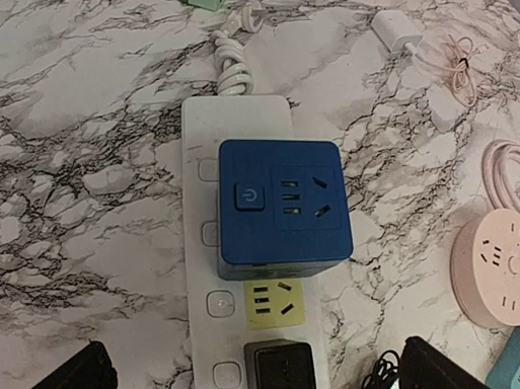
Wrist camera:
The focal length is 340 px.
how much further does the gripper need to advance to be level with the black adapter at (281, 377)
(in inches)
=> 0.9 inches
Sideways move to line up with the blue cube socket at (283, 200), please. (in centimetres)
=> right: 1.2 centimetres
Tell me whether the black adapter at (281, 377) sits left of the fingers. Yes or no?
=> no
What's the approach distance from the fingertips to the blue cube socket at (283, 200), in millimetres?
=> 73 millimetres
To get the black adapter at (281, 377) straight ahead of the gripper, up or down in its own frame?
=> down
